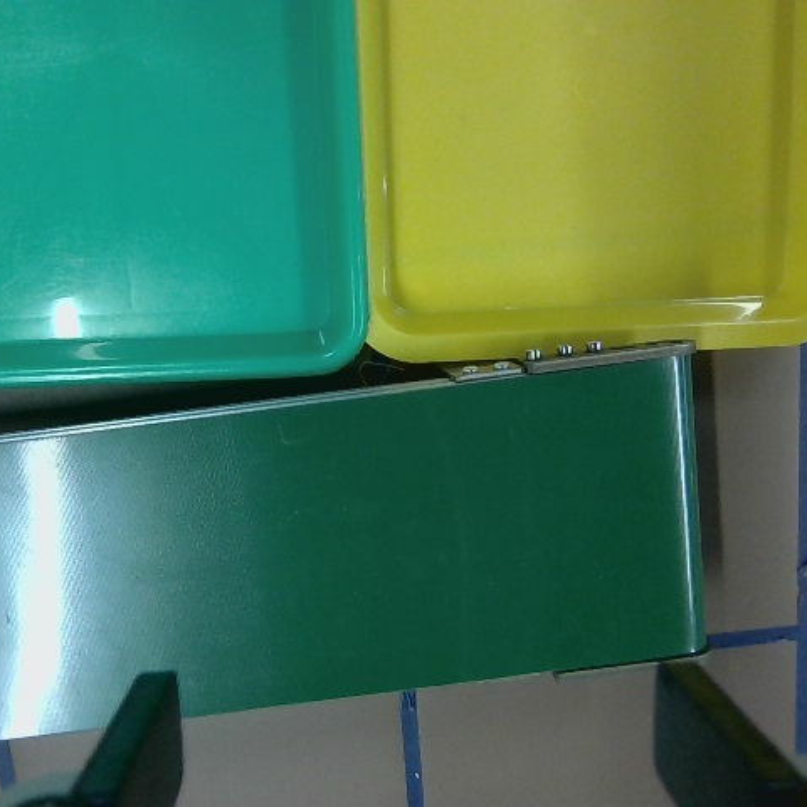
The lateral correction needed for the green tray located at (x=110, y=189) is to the left.
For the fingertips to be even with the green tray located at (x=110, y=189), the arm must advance 0.265 metres.
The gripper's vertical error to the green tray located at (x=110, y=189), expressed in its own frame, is 0.141 metres up.
